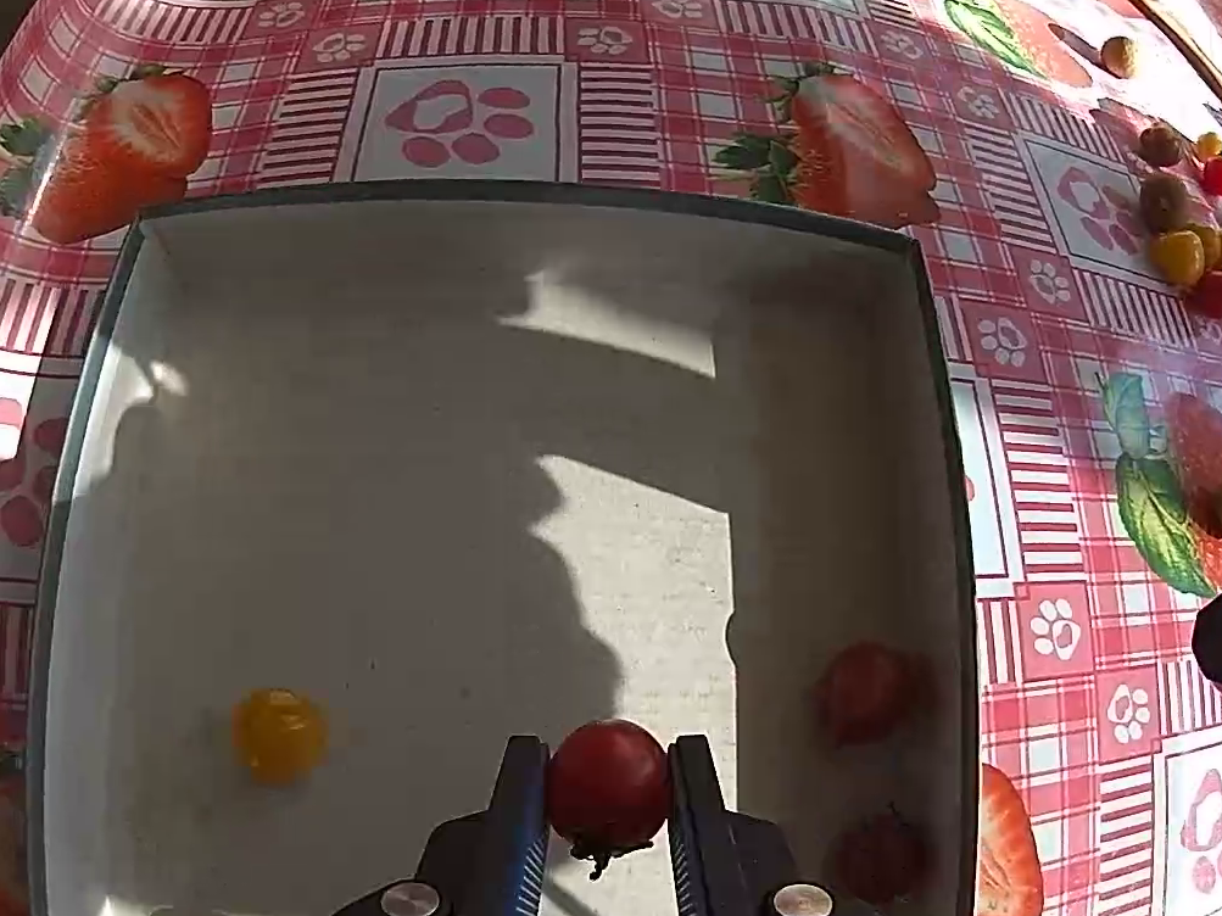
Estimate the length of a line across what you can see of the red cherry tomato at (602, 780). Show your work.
Real span ≈ 2.3 cm
Edge pixels: (569, 733), (649, 846)
Span in the image = sqrt((649 - 569)^2 + (846 - 733)^2) = 138 px
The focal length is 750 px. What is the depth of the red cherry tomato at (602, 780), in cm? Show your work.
Distance = focal length * real span / span in the image = 750 * 2.3 / 138 = 12.5 cm
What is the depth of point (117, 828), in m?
0.156
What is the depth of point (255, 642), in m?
0.170
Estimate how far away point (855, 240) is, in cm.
17.9
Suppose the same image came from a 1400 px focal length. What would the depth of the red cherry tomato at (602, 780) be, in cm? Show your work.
Distance = focal length * real span / span in the image = 1400 * 2.3 / 138 = 23.3 cm
